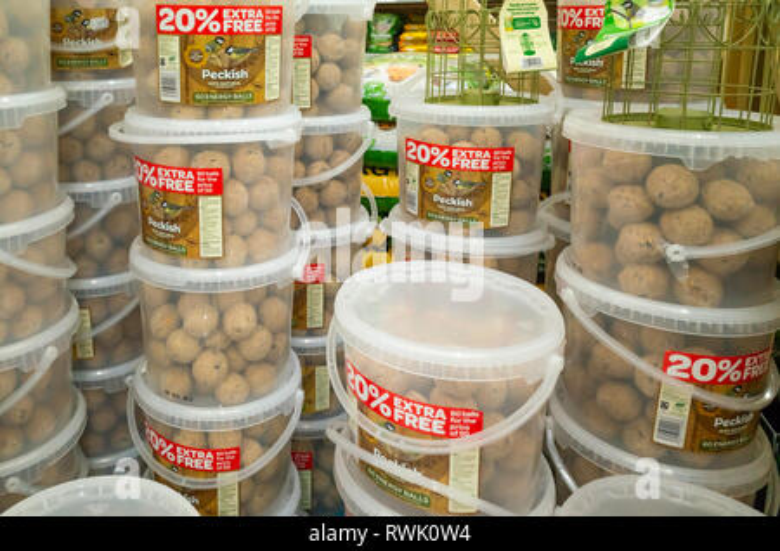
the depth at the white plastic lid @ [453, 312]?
Approximately 135.1 centimeters.
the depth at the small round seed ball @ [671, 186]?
Approximately 128.2 centimeters.
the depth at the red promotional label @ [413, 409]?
Approximately 120.4 centimeters.
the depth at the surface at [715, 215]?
Approximately 127.6 centimeters.
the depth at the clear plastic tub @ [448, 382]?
Approximately 119.6 centimeters.
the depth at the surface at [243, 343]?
Approximately 147.2 centimeters.
